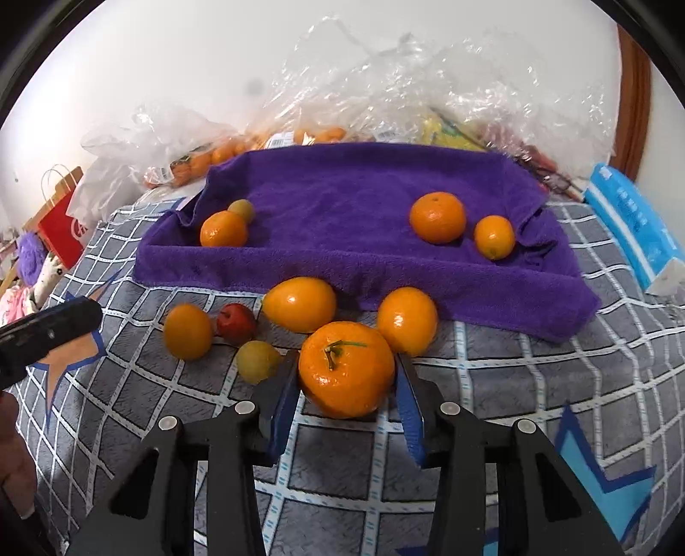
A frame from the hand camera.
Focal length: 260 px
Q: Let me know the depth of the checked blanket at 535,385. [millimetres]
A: 108 millimetres.
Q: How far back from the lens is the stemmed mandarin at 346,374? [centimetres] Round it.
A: 10 centimetres.
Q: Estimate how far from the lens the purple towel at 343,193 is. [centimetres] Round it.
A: 25 centimetres.
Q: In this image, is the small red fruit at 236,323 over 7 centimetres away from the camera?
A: Yes.
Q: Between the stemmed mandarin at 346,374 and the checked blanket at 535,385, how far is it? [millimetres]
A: 103 millimetres.
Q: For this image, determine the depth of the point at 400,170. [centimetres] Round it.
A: 27 centimetres.
